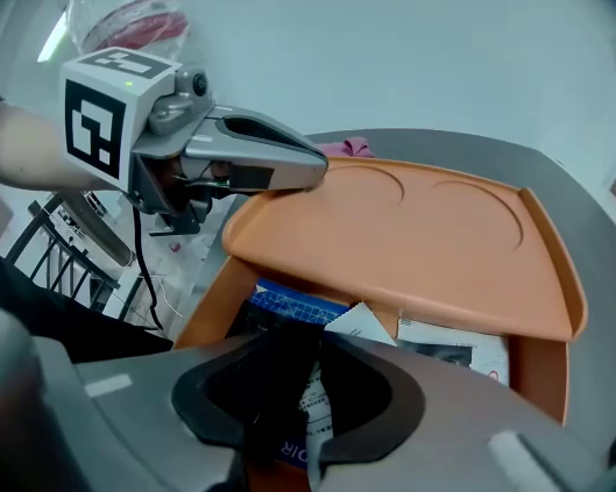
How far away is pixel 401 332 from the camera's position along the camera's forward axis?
0.113 metres

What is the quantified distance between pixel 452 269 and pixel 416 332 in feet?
0.192

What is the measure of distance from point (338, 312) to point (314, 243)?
0.061 meters

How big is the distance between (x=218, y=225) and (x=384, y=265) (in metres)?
0.331

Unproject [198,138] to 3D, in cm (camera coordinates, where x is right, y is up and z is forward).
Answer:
(-7.0, 7.0, 9.3)

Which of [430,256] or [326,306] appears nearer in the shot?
[430,256]

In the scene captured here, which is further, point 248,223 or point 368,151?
point 368,151

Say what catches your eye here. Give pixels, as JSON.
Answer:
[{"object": "orange box", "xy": [536, 364]}, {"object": "blue-and-white packet", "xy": [311, 421]}]

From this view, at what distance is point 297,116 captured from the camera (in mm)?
458

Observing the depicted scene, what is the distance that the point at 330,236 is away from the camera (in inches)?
4.24

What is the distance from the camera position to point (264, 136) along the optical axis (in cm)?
13.4

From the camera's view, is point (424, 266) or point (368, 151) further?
point (368, 151)

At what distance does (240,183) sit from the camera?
0.384 ft

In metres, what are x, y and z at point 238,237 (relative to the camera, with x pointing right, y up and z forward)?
(-0.049, 0.006, 0.118)

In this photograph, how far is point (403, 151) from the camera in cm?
33.8

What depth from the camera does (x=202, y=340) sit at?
100mm

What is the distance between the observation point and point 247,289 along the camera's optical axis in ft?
0.458

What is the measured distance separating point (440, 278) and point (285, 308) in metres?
0.110
